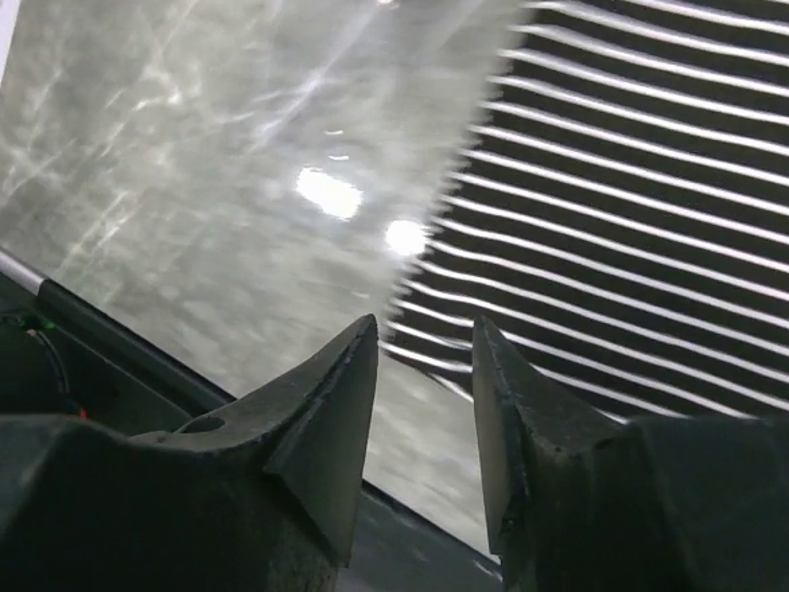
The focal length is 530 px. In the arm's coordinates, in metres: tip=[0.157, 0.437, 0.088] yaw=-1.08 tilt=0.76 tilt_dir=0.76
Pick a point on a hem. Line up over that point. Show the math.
Hem: pixel (673, 150)
Spot straight below the gripper: (476, 285)
Error right in the picture ≈ 0.074 m
Error up in the picture ≈ 0.054 m
Picture right, in the arm's axes = (cos(yaw), sin(yaw)) = (cos(-1.08), sin(-1.08)) = (0.471, -0.882)
Picture up, in the arm's axes = (-sin(yaw), cos(yaw)) = (0.882, 0.471)
Move = error right · picture right + error up · picture up = 0.074 · (0.471, -0.882) + 0.054 · (0.882, 0.471) = (0.082, -0.040) m
New position = tip + move = (0.157, 0.437) + (0.082, -0.040) = (0.239, 0.397) m
Length of the move = √(0.082² + (-0.040)²) = 0.091 m
Lined up before the move (within 0.02 m)? 0.091 ≥ 0.02, so no
